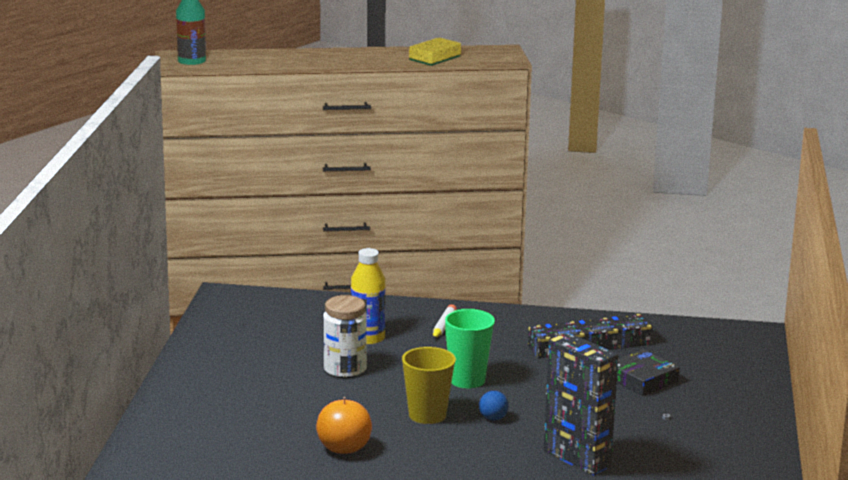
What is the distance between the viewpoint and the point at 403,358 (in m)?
2.693

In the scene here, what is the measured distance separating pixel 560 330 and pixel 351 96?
1.611 meters

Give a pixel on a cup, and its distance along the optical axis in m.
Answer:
[428,383], 2.669 m

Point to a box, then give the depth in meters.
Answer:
(580, 403), 2.555 meters

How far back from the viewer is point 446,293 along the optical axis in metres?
4.641

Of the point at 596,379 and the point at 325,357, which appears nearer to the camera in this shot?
the point at 596,379

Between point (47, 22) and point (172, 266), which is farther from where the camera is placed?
point (47, 22)

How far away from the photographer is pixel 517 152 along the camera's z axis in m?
4.521

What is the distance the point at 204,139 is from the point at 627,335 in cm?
173.7

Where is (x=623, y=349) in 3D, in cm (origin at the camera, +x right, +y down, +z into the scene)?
(31.5, 17.3, 294.6)

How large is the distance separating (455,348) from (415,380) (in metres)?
0.133

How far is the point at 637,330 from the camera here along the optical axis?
115.91 inches

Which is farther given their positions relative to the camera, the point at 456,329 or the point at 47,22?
the point at 47,22

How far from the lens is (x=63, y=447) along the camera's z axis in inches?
104.18

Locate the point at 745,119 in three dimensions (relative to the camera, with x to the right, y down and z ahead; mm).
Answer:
(1077, -404, 6260)

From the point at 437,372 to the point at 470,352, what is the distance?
5.14 inches

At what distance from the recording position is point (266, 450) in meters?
2.623

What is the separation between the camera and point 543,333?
2915 millimetres

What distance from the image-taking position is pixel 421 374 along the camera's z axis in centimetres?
266.4
